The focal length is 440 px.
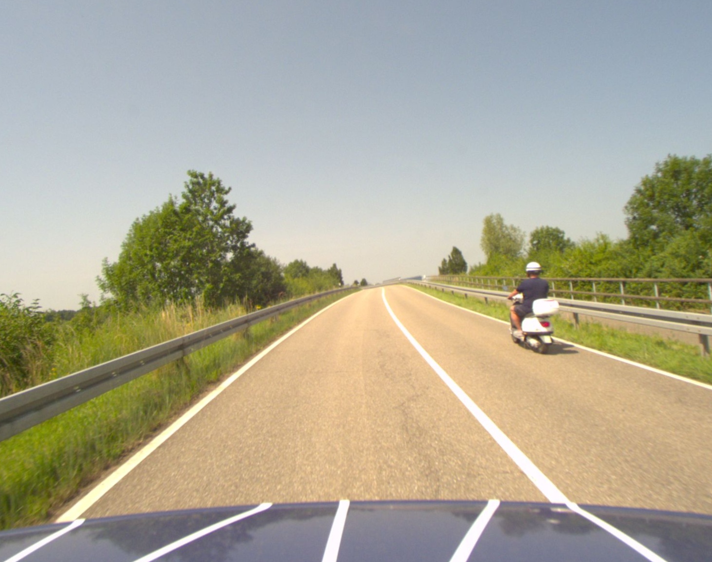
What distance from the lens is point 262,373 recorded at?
7.82 meters

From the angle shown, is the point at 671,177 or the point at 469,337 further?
the point at 671,177

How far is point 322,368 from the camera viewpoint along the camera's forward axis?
8.12 m

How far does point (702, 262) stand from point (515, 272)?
17.0 meters

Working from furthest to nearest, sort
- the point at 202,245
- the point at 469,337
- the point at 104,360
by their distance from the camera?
the point at 202,245 → the point at 469,337 → the point at 104,360

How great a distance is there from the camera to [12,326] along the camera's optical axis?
9146mm

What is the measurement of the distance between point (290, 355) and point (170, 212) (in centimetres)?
1160

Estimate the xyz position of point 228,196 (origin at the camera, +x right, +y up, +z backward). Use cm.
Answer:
(-565, 368, -1917)

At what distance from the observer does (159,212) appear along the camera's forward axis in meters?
19.5

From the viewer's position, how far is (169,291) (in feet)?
63.5

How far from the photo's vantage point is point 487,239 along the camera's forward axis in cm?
5045

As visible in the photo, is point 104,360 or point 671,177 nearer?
point 104,360

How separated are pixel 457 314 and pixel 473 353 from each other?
27.3 ft

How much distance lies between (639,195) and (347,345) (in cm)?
1566

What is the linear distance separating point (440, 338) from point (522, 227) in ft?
148

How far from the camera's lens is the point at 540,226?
107 feet

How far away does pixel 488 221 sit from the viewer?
167 ft

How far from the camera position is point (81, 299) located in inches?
511

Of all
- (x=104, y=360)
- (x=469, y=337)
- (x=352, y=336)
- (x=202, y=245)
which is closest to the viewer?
(x=104, y=360)

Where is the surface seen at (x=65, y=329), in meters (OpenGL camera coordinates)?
(-7.28, -1.23, -10.85)

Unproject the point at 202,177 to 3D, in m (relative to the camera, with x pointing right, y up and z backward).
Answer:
(-6.61, 4.41, -18.67)

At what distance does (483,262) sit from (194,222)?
109ft

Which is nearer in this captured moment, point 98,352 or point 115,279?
point 98,352
